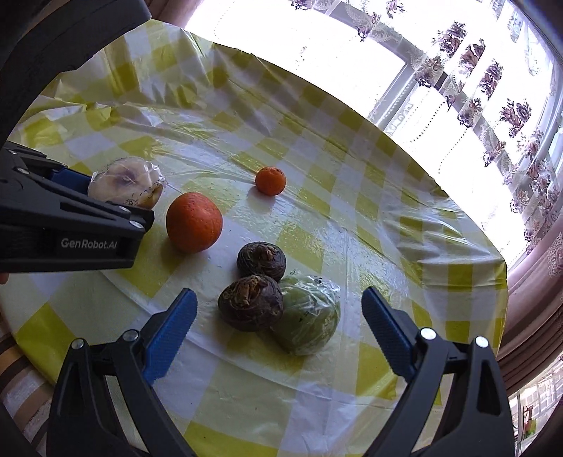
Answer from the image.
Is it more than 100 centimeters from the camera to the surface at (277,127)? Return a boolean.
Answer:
false
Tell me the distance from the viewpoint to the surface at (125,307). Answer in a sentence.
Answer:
The estimated depth of the surface at (125,307) from the camera is 10.3 centimeters.
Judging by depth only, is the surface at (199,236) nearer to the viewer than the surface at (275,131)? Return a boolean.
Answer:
true
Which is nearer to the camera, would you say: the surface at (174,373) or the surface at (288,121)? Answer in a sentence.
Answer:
The nearer to the camera, of the surface at (174,373) and the surface at (288,121), is the surface at (174,373).
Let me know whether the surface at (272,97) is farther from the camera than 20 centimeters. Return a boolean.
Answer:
true
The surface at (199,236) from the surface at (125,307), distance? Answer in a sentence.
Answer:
The Euclidean distance from the surface at (199,236) to the surface at (125,307) measures 7.2 centimeters.
